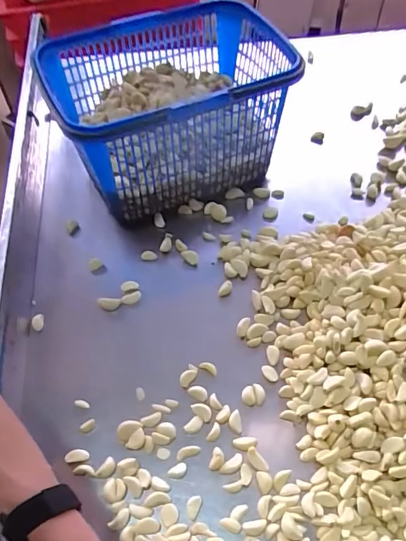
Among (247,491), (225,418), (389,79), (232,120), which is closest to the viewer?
(247,491)

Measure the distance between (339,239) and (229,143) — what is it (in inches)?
9.31

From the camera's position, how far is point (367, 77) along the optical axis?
0.971 m

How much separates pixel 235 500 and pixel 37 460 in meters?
0.224

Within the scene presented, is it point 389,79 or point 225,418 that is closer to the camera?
point 225,418

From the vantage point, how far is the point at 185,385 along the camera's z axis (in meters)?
0.525

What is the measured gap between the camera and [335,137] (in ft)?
2.860

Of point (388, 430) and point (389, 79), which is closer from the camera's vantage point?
point (388, 430)

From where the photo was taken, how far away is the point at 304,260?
62.2 centimetres

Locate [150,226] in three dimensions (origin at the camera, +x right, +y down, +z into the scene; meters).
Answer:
(-0.080, -0.052, 0.742)

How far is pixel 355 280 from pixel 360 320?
0.190 feet

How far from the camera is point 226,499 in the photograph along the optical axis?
1.411 feet

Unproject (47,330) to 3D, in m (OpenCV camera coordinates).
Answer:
(-0.212, 0.091, 0.605)

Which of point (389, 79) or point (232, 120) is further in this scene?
point (389, 79)

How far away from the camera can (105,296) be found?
63.3 centimetres

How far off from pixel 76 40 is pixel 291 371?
58.1cm

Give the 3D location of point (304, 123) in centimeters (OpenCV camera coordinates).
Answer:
(17.9, -22.9, 87.2)

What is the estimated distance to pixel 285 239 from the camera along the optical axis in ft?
2.225

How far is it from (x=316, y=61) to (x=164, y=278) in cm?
62.2

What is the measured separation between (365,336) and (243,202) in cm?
33.0

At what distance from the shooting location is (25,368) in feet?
1.832

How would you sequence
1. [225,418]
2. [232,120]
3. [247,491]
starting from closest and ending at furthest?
[247,491] < [225,418] < [232,120]

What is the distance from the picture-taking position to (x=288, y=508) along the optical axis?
40.8 centimetres
